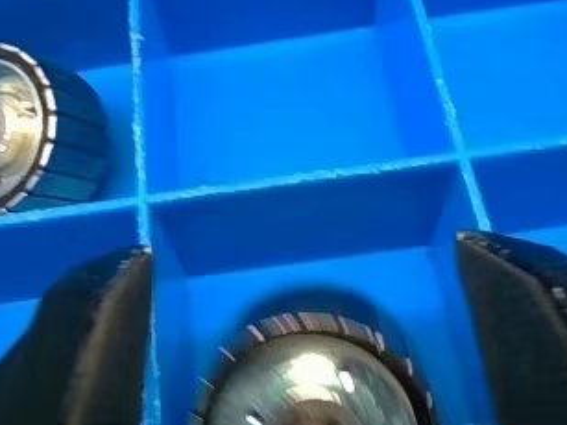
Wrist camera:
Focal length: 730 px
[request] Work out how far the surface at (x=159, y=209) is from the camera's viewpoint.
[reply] ~0.122 m.
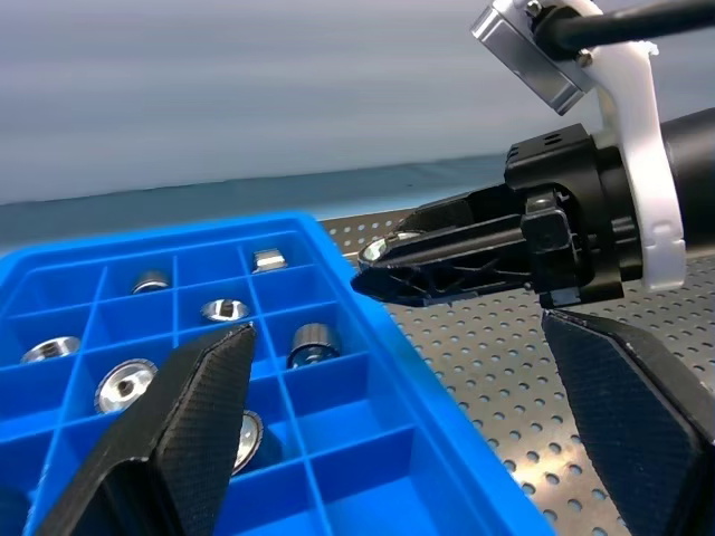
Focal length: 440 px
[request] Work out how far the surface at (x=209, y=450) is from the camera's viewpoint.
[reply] ~0.074 m.
